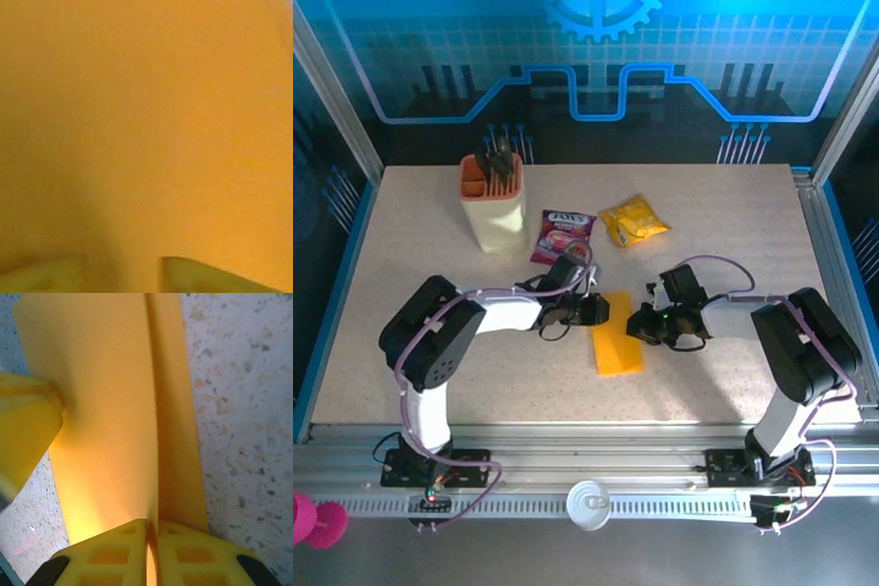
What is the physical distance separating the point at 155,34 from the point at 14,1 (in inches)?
1.10

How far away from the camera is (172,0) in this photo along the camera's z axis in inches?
4.11

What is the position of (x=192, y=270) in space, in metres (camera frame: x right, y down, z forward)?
(0.007, 0.019, 0.087)

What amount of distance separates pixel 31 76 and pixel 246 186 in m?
0.053

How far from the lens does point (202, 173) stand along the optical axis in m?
0.111

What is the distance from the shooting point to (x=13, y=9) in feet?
0.288

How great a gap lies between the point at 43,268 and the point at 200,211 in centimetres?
3.7

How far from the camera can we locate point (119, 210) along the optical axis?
0.101 m

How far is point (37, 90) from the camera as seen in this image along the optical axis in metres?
0.091

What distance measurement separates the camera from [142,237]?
0.343 ft

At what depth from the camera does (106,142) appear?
99mm

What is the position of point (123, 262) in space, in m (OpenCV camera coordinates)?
(-0.004, 0.021, 0.103)

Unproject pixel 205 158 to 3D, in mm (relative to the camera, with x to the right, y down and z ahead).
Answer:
(12, 2, 111)

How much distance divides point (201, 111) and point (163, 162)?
0.044 feet

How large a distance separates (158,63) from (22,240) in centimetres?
4.1

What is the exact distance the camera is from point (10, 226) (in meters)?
0.090

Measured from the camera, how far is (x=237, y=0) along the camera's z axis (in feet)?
0.371
